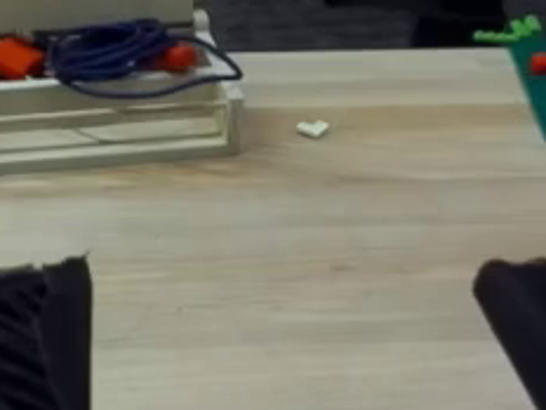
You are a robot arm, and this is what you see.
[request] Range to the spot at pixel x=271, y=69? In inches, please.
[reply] 26 in
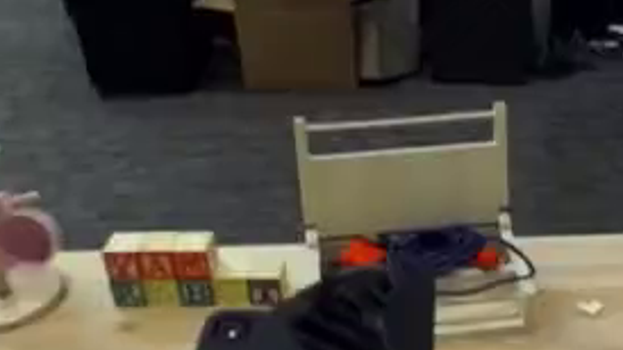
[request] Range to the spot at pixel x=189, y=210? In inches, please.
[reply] 104 in
